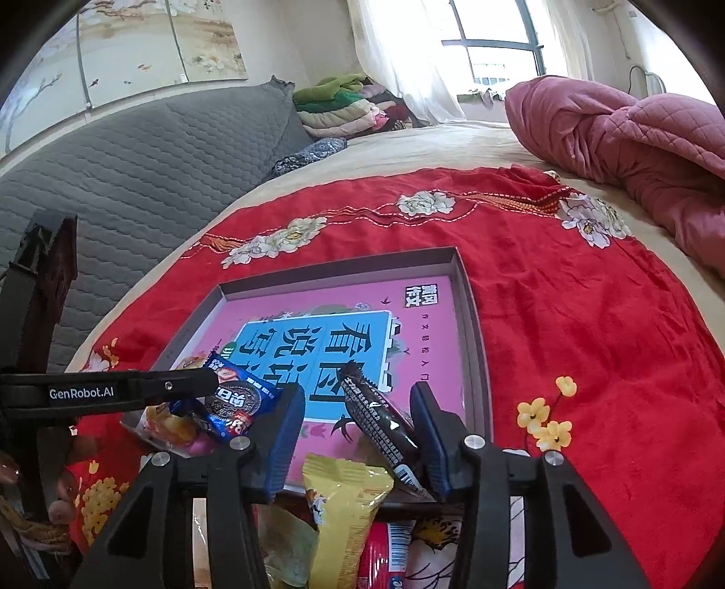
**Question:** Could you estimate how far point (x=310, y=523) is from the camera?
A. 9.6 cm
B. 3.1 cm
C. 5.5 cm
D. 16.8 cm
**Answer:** A. 9.6 cm

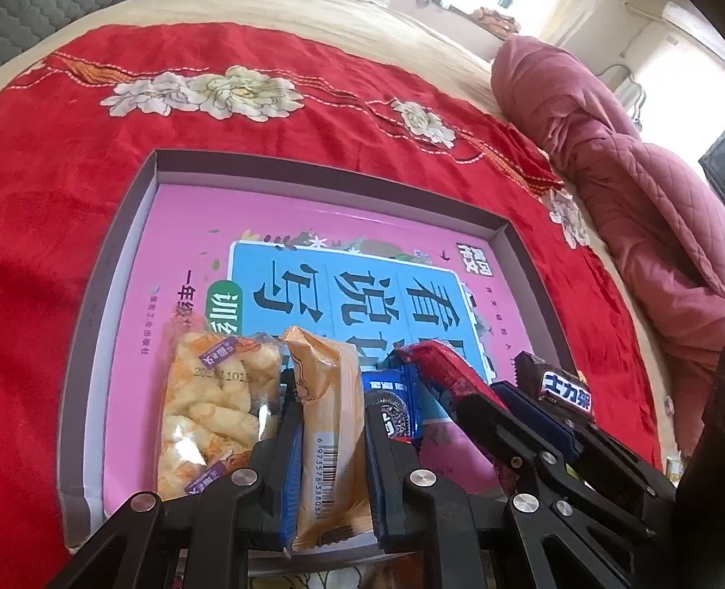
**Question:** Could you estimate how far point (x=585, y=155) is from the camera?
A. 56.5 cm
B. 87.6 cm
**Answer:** A. 56.5 cm

